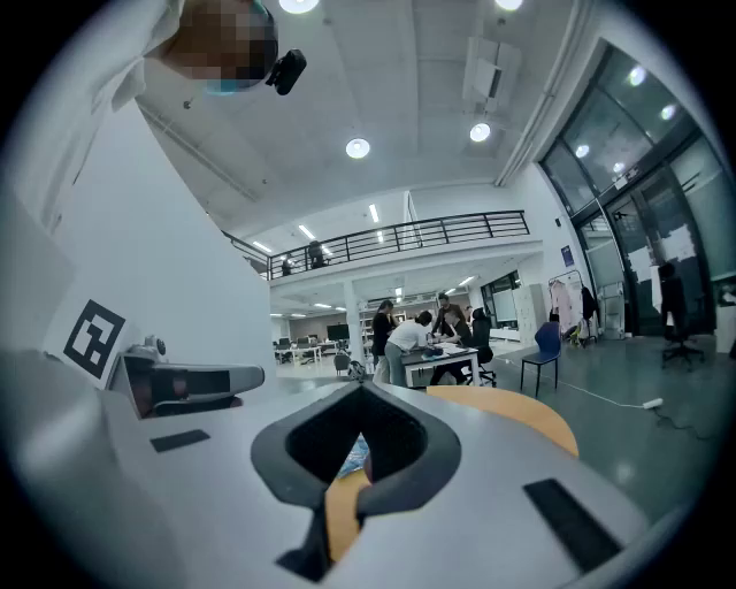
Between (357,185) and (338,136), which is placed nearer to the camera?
(338,136)

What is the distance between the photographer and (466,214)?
12.606 feet

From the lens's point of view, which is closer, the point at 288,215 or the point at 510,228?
the point at 510,228

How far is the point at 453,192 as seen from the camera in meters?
4.134

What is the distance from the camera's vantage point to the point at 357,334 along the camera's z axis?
3.695 m

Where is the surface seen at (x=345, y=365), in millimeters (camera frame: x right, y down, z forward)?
(-516, 1618, 3784)

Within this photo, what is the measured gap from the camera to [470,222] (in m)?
3.861

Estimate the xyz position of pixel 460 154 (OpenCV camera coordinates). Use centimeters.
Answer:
(245.2, -371.3, 355.7)

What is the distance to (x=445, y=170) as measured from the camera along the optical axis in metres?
3.893

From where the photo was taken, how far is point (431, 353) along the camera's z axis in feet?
5.461

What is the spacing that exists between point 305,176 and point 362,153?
1.738 m

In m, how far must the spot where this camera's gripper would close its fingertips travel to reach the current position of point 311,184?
5.223

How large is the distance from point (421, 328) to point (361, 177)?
4114mm

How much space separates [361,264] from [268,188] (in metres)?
3.423

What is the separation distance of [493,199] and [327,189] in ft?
15.146

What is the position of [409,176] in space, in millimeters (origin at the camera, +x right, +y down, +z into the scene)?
(1112, -3141, 4049)

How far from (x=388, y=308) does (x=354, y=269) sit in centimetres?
160.3

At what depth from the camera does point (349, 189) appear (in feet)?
14.190

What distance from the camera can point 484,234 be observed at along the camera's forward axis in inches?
148.88

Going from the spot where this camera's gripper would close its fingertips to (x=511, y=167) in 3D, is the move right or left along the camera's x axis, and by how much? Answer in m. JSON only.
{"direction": "right", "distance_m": 3.621}

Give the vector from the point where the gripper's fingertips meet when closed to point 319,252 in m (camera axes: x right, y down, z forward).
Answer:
(-1.312, -1.180, 4.398)

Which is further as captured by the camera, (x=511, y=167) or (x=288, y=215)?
(x=288, y=215)

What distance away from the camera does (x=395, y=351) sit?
6.851 ft

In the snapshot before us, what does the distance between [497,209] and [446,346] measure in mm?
4248
